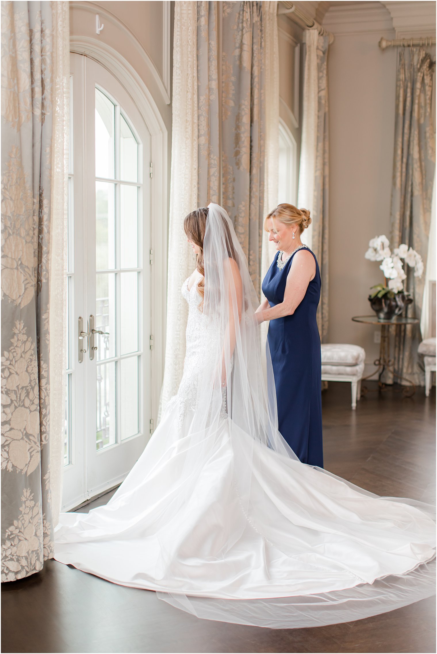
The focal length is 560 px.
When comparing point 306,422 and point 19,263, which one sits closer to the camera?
point 19,263

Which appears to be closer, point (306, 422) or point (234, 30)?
point (306, 422)

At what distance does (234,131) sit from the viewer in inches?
165

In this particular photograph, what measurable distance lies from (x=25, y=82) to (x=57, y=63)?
0.76 ft

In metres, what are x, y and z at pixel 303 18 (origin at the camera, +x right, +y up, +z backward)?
(0.87, 3.18, -5.79)

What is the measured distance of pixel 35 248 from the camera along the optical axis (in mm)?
2420

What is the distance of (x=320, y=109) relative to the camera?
252 inches

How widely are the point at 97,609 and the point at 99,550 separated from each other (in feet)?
1.31

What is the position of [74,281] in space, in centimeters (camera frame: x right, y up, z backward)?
(-81, 26, -318)

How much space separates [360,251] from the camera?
689 cm

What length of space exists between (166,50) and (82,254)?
1.53 m

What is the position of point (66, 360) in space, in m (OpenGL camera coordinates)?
(-0.78, -0.17, -2.90)

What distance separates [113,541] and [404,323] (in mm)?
4415

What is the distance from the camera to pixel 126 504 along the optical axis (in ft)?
9.21

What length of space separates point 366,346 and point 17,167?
546 cm

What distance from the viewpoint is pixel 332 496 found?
2.87 meters

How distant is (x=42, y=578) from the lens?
246 centimetres

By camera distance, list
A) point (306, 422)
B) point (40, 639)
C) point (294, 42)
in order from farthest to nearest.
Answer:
point (294, 42) → point (306, 422) → point (40, 639)

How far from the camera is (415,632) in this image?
216 cm

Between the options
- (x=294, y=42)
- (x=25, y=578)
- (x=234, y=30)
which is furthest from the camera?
(x=294, y=42)

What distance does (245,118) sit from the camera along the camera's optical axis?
4191 millimetres

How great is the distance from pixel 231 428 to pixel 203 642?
954 millimetres

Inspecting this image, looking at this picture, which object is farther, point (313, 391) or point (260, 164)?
point (260, 164)
